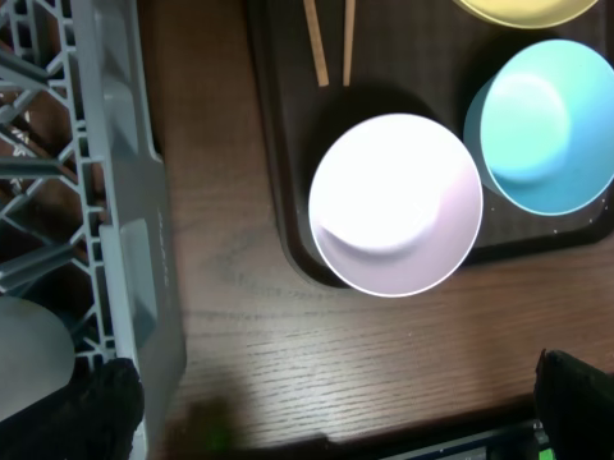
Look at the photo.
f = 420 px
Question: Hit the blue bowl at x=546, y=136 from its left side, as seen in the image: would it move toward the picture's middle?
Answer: no

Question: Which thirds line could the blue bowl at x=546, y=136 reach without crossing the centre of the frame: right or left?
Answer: right

